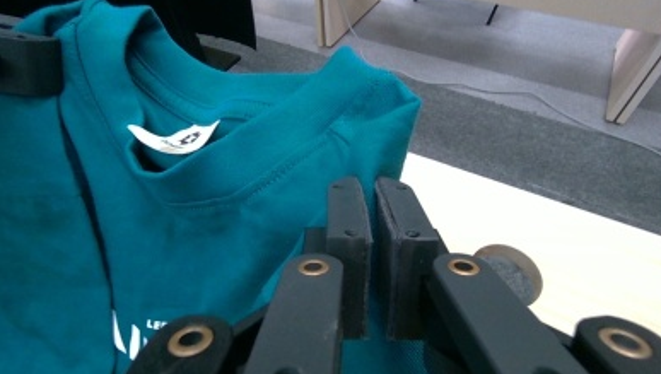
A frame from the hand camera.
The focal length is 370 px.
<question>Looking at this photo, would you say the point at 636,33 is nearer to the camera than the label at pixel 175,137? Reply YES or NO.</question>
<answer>NO</answer>
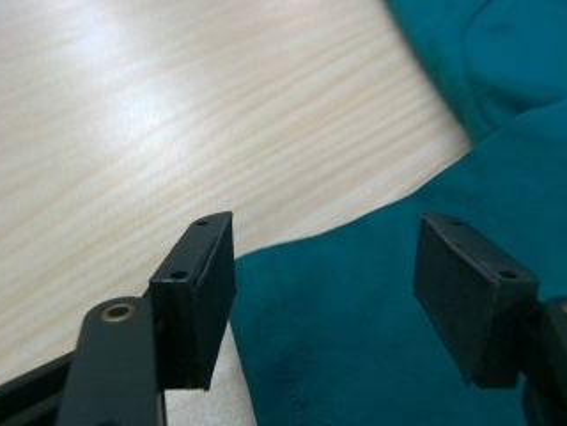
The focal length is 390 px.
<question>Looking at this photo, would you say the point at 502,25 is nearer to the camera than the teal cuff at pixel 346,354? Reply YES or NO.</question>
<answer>NO</answer>
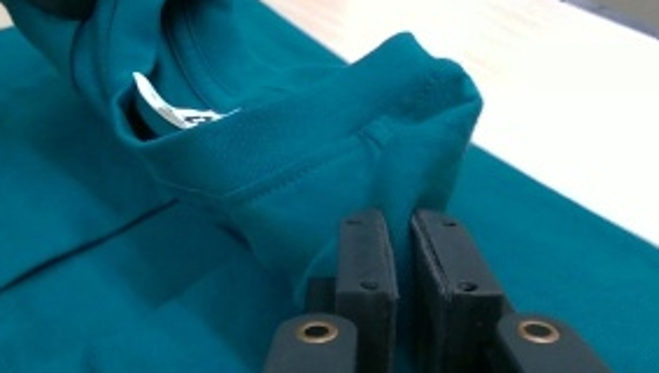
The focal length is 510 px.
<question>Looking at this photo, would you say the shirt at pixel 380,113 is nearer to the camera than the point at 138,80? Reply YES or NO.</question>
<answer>YES</answer>
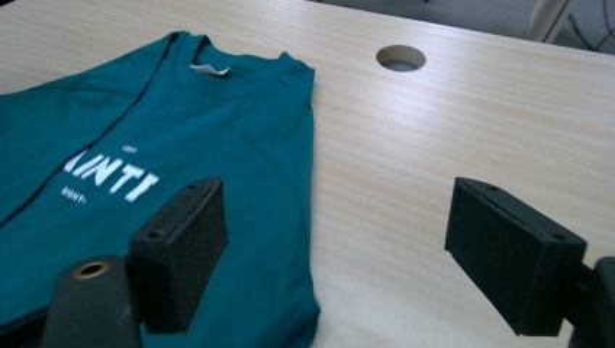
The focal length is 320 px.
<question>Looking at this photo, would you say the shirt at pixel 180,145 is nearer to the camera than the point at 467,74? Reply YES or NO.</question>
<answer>YES</answer>
